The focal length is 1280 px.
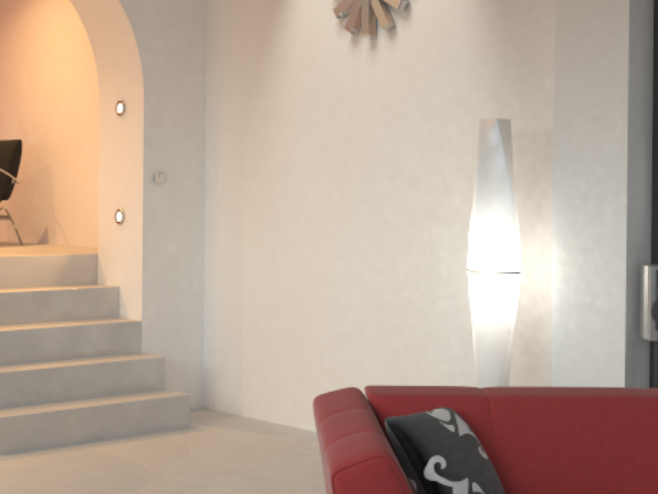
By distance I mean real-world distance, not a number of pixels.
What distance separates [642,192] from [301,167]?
93.5 inches

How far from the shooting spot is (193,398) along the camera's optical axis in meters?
8.33

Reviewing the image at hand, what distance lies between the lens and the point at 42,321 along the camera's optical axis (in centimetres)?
780

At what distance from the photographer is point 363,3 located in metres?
7.15

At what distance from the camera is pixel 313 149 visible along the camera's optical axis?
758cm

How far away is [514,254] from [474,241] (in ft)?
0.64

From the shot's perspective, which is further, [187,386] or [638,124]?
[187,386]

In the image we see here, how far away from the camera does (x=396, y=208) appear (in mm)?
7108

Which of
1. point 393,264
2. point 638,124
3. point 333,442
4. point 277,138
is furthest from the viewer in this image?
point 277,138

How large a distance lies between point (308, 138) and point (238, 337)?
1399 millimetres

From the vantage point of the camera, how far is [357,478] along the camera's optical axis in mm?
3680

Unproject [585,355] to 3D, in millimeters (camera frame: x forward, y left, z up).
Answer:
(6005, -1183, -498)

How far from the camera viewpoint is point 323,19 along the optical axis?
7494 millimetres

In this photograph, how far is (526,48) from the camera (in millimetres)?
6446

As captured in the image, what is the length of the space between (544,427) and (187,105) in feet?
14.5

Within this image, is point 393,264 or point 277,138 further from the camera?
point 277,138

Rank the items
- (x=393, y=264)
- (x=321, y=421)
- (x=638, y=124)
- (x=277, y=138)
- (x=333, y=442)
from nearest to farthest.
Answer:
(x=333, y=442) → (x=321, y=421) → (x=638, y=124) → (x=393, y=264) → (x=277, y=138)

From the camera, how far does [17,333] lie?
7404 millimetres

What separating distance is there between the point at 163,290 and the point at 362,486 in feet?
15.1

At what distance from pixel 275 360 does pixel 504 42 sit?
251 centimetres

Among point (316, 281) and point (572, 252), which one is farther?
point (316, 281)

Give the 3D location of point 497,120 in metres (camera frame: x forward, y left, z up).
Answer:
(6.07, -0.79, 0.60)

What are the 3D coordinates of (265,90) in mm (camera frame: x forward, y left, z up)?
(7875, 394, 973)
